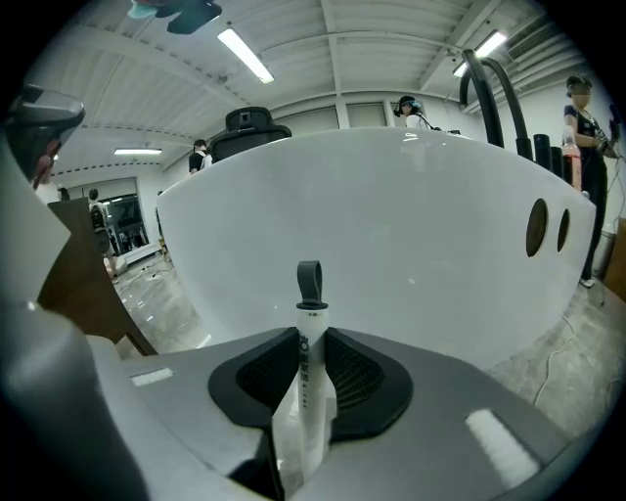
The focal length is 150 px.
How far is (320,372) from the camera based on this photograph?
9.8cm

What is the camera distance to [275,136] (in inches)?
28.79

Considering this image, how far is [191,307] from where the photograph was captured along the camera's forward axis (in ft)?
2.573

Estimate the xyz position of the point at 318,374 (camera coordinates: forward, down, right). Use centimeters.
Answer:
(9.7, 9.7, 0.3)

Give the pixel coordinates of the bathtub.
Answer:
(411, 226)

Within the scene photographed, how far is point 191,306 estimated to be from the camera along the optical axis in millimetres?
794

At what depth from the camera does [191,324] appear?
649 mm

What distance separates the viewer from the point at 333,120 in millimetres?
2474

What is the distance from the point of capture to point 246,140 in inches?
27.54

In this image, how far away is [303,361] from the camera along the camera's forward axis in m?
0.097
